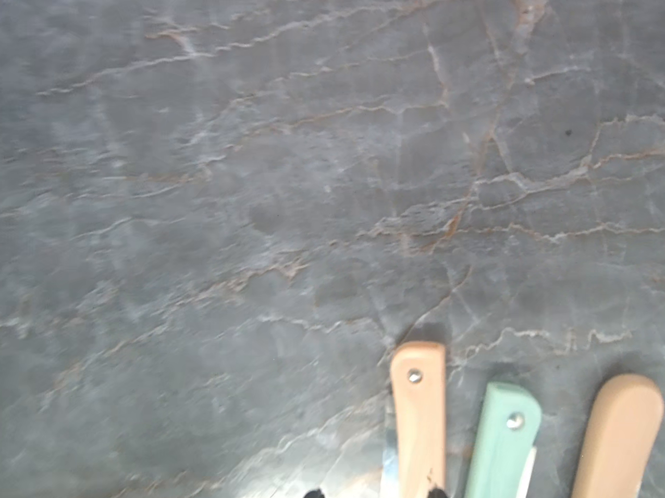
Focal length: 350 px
Query: Any idea how far the spot at pixel (291, 347) is from the spot at pixel (536, 39)?
1: 10.0 cm
2: 34.6 cm
3: 15.1 cm
4: 22.9 cm
Result: 3: 15.1 cm
Query: distance camera the spot at pixel (202, 460)
1: 16.1 cm
2: 10.5 cm
3: 24.7 cm
4: 6.8 cm
Result: 1: 16.1 cm
Query: distance from camera to the spot at pixel (67, 28)?
1: 6.6 cm
2: 10.5 cm
3: 4.1 cm
4: 16.7 cm
Result: 4: 16.7 cm
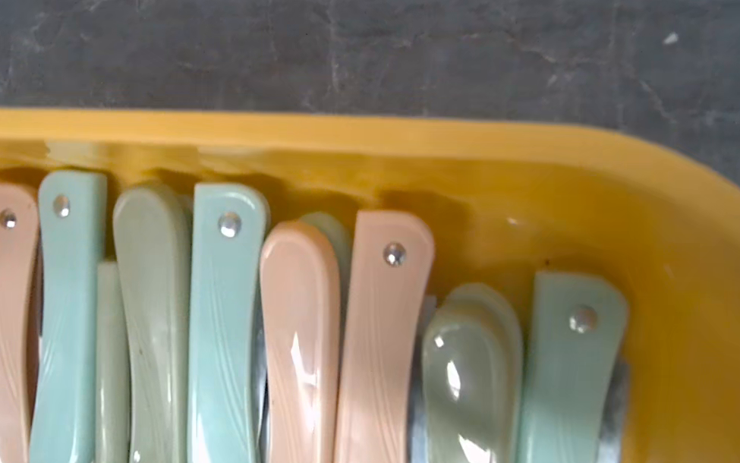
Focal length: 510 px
Query: Any idea how far the spot at pixel (8, 360) is from the spot at pixel (357, 364)?
1: 11.6 cm
2: 25.5 cm
3: 7.9 cm
4: 17.2 cm
Result: 1: 11.6 cm
Query: distance camera the spot at pixel (300, 266)
1: 14.0 cm
2: 28.6 cm
3: 20.0 cm
Result: 1: 14.0 cm
Query: distance from camera to the spot at pixel (8, 360)?
1: 2.7 cm
2: 15.3 cm
3: 4.8 cm
4: 8.6 cm
Result: 2: 15.3 cm
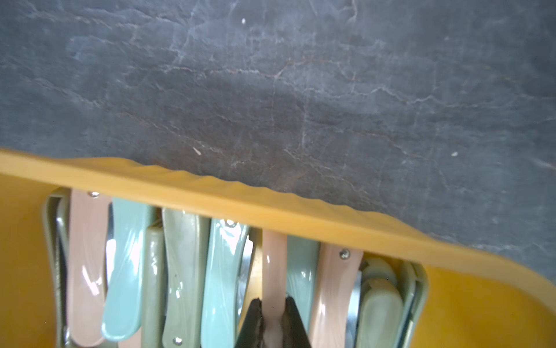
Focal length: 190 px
Query: Any idea how far the spot at pixel (450, 159) is from the spot at pixel (342, 30)?
1: 9.2 cm
2: 25.7 cm
3: 5.5 cm
4: 15.4 cm
Result: 1: 9.2 cm
Query: distance camera the spot at pixel (502, 80)
1: 5.0 cm
2: 21.9 cm
3: 10.4 cm
4: 45.9 cm
Result: 3: 10.4 cm
Query: distance from camera to the spot at pixel (430, 219)?
1: 11.9 cm
2: 24.8 cm
Result: 1: 11.9 cm
